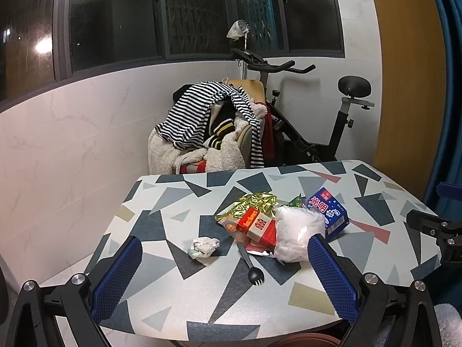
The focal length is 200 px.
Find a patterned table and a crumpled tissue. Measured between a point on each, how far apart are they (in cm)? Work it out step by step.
Patterned table: at (165, 275), depth ≈ 36.7 cm
Crumpled tissue: at (203, 247), depth ≈ 38.6 cm
Gap across the image ≈ 10.0 cm
Depth gap = 38.6 - 36.7 = 1.9 cm
Total distance = √(gap across the image² + depth gap²) = √(10.0² + 1.9²) = 10.2 cm
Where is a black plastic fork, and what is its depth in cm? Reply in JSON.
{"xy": [256, 275], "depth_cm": 34.8}
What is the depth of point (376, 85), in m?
0.94
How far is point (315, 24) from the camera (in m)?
1.11
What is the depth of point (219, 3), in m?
1.47
